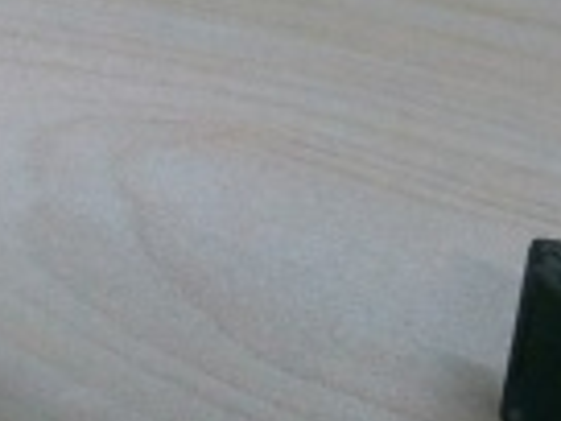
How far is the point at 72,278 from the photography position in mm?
114

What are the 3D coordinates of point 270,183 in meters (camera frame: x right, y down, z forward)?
(-0.002, -0.004, 0.124)

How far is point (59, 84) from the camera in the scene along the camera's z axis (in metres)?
0.131

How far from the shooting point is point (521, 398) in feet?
0.332

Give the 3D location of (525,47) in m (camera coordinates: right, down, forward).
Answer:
(0.033, -0.023, 0.138)

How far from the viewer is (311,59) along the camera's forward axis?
13.5 centimetres

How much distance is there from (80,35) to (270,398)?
6.4 centimetres

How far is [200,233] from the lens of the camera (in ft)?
0.391

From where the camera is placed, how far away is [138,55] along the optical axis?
0.134 meters

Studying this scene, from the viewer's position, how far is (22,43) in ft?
0.441

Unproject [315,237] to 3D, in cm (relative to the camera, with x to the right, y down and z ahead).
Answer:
(0.4, 0.3, 12.0)

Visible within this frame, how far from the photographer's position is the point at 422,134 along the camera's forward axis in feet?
0.425

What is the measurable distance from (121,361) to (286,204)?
0.031m

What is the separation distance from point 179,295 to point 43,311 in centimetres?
1.7

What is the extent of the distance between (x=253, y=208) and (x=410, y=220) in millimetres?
20

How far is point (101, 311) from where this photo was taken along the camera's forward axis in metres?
0.112

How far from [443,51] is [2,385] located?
0.256ft
